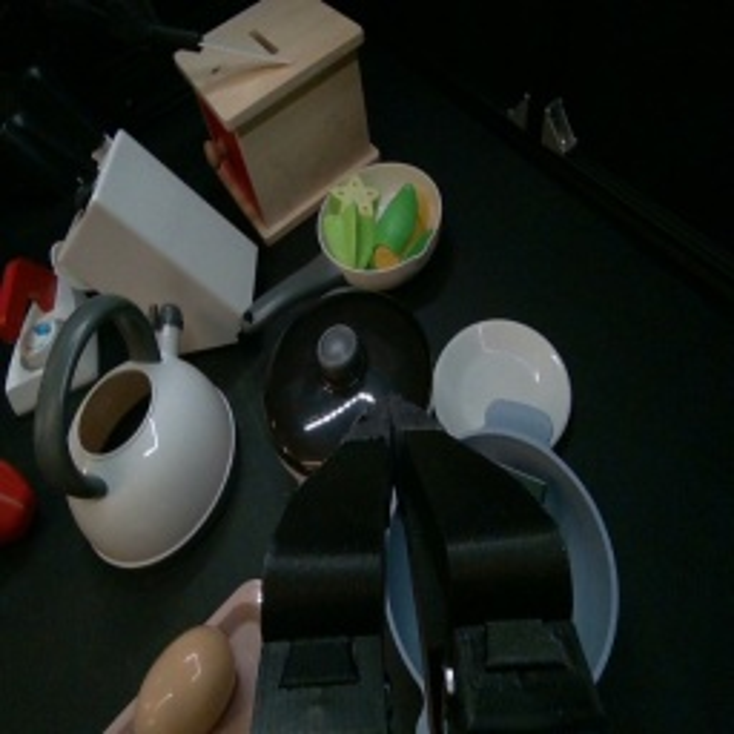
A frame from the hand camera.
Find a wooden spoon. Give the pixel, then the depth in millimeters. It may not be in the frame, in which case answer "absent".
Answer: absent
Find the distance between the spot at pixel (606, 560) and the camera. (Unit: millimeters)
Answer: Approximately 235 mm
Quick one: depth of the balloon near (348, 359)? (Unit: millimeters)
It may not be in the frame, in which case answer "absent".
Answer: absent
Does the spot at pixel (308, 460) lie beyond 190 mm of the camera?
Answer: Yes
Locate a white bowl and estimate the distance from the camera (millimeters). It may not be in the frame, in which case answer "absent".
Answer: (494, 377), 347 mm
